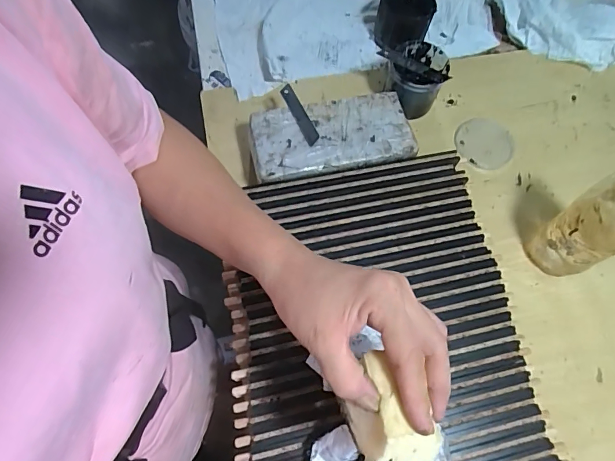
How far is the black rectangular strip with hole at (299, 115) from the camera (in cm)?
53.4
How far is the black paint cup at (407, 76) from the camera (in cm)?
60.0
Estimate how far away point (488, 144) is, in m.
0.600
